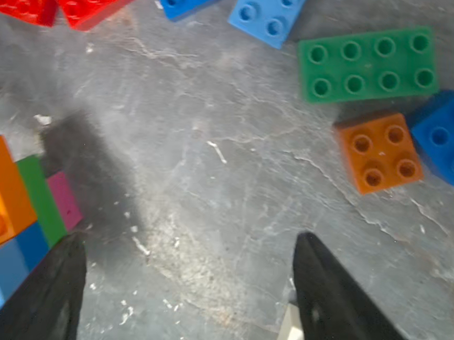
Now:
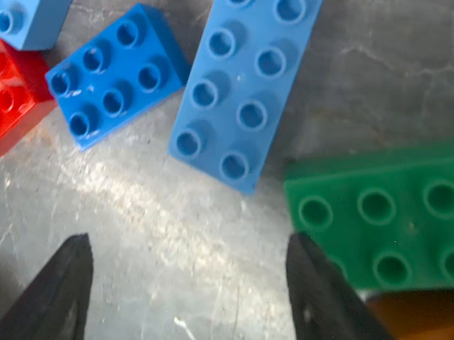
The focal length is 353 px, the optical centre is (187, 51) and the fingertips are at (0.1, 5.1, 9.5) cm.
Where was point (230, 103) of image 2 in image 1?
out of view
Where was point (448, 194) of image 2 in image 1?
[387, 44]
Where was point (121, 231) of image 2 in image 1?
[176, 85]
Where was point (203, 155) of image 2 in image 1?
[255, 21]
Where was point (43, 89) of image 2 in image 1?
out of view
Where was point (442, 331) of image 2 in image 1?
[375, 119]
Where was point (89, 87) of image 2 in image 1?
out of view
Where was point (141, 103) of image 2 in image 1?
out of view
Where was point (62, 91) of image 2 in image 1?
out of view
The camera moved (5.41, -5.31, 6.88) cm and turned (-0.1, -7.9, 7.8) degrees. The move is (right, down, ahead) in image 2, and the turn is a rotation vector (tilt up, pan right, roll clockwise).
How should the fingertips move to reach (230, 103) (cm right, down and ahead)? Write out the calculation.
Match in image 1: out of view, so can't triangulate
Estimated depth: about 11.3 cm
Right of the camera: about 1.4 cm
Down from the camera: about 1.5 cm
From the fingertips = (right, down, depth) - fingertips = (1.4, 1.5, 11.3) - (0.1, 5.1, 9.5) = (1.3, -3.6, 1.8) cm
Between the fingers? no
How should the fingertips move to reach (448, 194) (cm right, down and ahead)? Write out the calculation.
Match in image 1: (387, 44)
Lens distortion: small
Without the rotation = (387, 44) rotated by (0.1, 7.9, -7.8) degrees = (454, 10)
Shift in y = 10 - 194 = -184 px
Pixels from centre = 10 - 51 = -41 px
Depth = (focal length * move down - pixels from centre * move ahead) / shift = (353 * (-5.31) - (-41) * 6.88) / (-184) = (-1874.43 - (-282.08)) / (-184) = -1592.35 / (-184) = 8.7 cm
Right of the camera: about 6.4 cm
Down from the camera: about 3.3 cm
From the fingertips = (right, down, depth) - fingertips = (6.4, 3.3, 8.7) - (0.1, 5.1, 9.5) = (6.3, -1.8, -0.8) cm
Between the fingers? no
